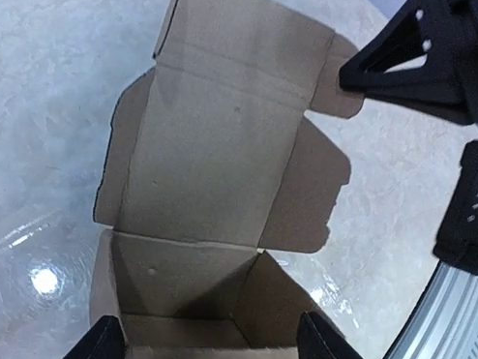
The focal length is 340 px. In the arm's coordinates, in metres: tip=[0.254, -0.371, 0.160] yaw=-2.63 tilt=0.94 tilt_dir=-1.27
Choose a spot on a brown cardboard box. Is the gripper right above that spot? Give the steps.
Brown cardboard box: pixel (220, 174)
Where the gripper would land: (156, 322)
Offset right in the image ≈ 0.027 m
Offset up in the image ≈ 0.082 m
Image right, in the arm's axes = (cos(yaw), sin(yaw)) = (cos(-2.63), sin(-2.63)) = (-0.872, -0.490)
Image up, in the arm's axes = (-sin(yaw), cos(yaw)) = (0.490, -0.872)
Move = offset right · image right + offset up · image up = 0.027 · (-0.872, -0.490) + 0.082 · (0.490, -0.872) = (0.017, -0.085) m
Target = tip + move = (0.254, -0.371) + (0.017, -0.085) = (0.271, -0.456) m
Length of the move = √(0.017² + (-0.085)²) = 0.087 m
Lined up (within 0.02 m)? 0.087 ≥ 0.02, so no
